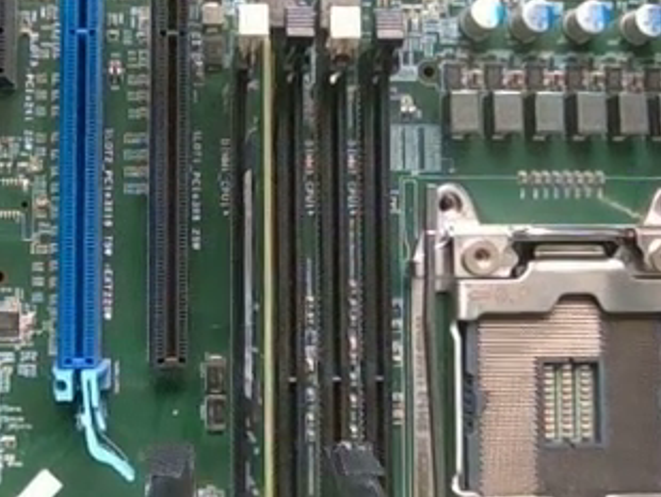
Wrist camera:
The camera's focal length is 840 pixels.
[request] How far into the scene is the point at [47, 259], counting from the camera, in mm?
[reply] About 190 mm.
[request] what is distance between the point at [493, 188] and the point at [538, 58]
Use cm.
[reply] About 3.5 cm.
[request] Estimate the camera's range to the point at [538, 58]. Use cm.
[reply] About 21.4 cm.
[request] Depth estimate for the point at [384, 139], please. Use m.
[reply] About 0.201 m.
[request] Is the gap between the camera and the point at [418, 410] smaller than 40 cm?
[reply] Yes.
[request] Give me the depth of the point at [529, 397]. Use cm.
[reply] About 21.1 cm.
